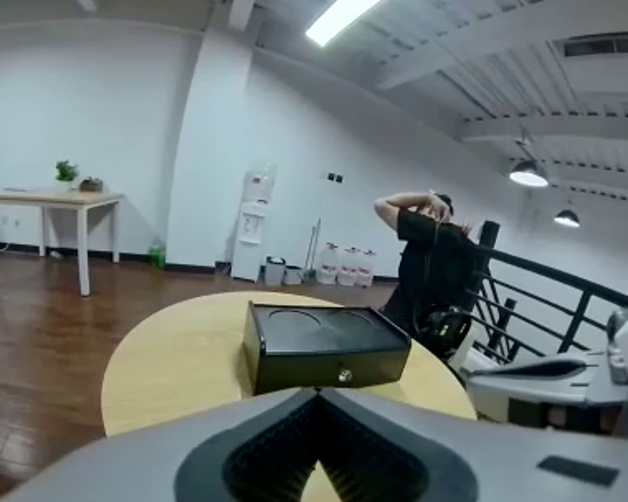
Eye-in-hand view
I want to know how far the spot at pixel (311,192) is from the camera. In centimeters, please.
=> Maybe 300.0 centimeters.
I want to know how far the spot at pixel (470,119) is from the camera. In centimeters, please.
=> Maybe 338.6 centimeters.
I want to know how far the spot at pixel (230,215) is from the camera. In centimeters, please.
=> Maybe 266.7 centimeters.
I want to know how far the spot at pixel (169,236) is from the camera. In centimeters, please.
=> Maybe 233.7 centimeters.
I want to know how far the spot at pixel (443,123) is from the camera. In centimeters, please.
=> Maybe 341.9 centimeters.
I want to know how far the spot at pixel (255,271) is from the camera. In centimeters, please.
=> Maybe 262.1 centimeters.
